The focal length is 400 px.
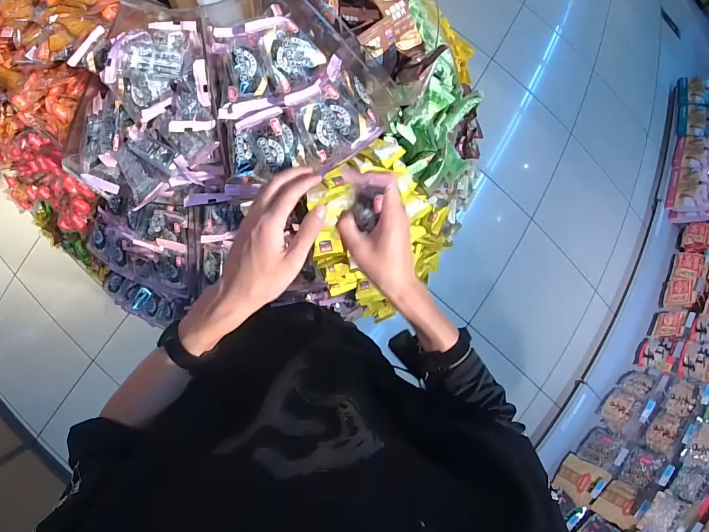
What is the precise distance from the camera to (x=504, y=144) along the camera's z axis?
15.977 ft

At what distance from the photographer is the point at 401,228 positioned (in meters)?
0.43

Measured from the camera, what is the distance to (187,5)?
16.54 inches

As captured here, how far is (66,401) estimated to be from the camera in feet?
4.86

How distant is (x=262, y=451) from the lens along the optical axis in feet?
0.93

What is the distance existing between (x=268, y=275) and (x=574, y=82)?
2.48 m

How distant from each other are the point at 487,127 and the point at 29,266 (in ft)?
15.71

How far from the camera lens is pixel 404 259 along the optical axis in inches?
17.29

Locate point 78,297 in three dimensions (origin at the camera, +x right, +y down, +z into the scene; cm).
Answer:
(-127.6, 18.1, 152.6)

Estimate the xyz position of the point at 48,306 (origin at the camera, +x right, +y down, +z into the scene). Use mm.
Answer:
(-1484, 244, 1514)

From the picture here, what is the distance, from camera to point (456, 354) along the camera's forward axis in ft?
1.56

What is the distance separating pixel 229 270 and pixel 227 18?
353 mm

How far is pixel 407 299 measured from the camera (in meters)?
0.44

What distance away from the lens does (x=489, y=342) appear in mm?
1842

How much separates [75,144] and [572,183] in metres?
2.54

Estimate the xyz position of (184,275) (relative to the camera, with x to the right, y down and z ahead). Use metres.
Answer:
(-0.322, 0.023, 0.706)
